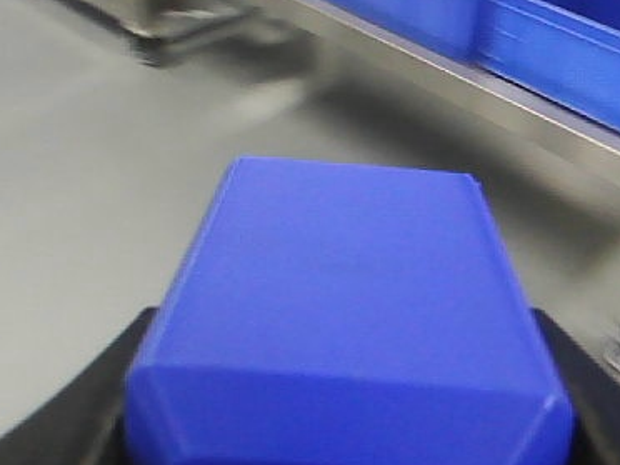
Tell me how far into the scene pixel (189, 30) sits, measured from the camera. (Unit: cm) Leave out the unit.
227.7
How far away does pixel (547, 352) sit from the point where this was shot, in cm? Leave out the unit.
10.5
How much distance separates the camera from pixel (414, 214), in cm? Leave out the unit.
13.5
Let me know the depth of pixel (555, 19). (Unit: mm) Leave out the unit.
1286
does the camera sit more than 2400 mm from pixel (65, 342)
No.
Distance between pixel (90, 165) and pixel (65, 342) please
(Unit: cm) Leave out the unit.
50.8
